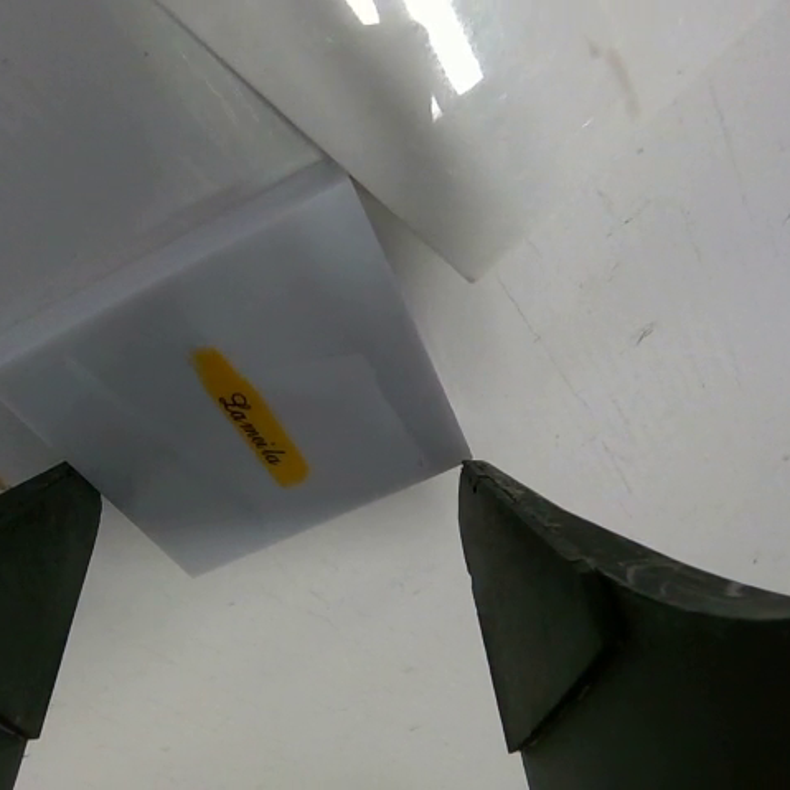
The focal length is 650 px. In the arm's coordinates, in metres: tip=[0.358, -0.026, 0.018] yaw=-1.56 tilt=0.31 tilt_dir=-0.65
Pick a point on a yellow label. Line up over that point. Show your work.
Yellow label: at (230, 386)
Going straight down, the gripper lands at: (276, 473)
Offset right in the picture ≈ -0.010 m
Offset up in the picture ≈ 0.031 m
Picture right, in the arm's axes = (cos(yaw), sin(yaw)) = (cos(-1.56), sin(-1.56)) = (0.011, -1.000)
Picture up, in the arm's axes = (-sin(yaw), cos(yaw)) = (1.000, 0.011)
Move = offset right × picture right + offset up × picture up = -0.010 × (0.011, -1.000) + 0.031 × (1.000, 0.011) = (0.031, 0.010) m
Target = tip + move = (0.358, -0.026) + (0.031, 0.010) = (0.389, -0.016) m
Length of the move = √(0.031² + 0.010²) = 0.033 m
Lined up to begin with (within 0.02 m)? 0.033 ≥ 0.02, so no
